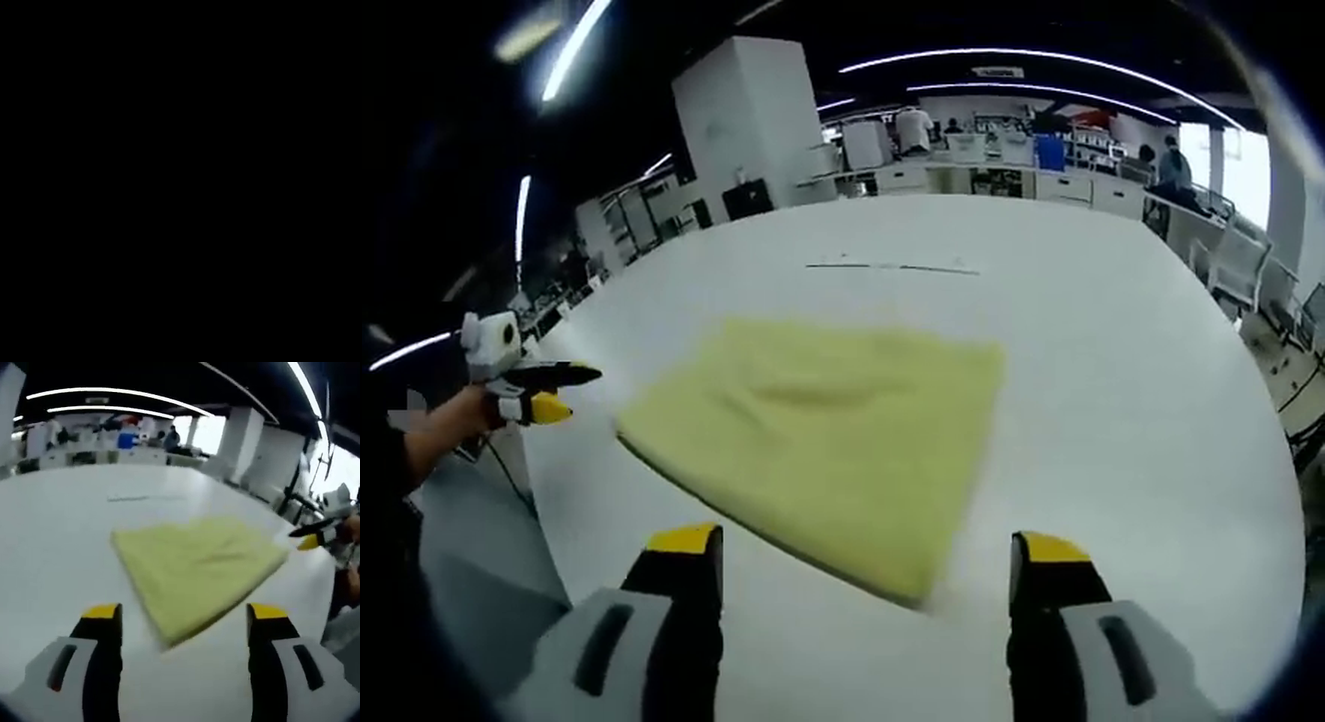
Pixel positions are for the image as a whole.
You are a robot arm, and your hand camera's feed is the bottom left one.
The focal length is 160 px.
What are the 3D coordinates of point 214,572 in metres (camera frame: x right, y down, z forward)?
(0.058, 0.051, 0.258)

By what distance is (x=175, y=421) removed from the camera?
5307mm

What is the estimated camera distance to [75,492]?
41.5 centimetres

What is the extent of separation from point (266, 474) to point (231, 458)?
1.193m

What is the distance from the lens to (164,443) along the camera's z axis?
13.064 ft

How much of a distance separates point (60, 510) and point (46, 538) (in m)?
0.121

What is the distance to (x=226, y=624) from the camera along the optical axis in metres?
0.180

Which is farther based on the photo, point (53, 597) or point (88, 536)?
point (88, 536)

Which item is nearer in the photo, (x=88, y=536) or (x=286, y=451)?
(x=88, y=536)

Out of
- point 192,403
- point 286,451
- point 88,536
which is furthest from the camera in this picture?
point 192,403

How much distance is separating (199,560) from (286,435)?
5.234 meters

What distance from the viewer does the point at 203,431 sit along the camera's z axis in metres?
4.847

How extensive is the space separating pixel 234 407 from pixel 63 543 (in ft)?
17.268

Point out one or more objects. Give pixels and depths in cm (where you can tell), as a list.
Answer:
- white round table [27, 549]
- folded yellow garment [195, 564]: 26.3 cm

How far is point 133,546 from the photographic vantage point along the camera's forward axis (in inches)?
10.52

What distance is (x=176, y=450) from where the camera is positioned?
249.3 centimetres

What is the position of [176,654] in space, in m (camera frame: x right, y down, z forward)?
(-0.004, 0.119, 0.138)

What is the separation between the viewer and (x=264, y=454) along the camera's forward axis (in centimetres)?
383.4
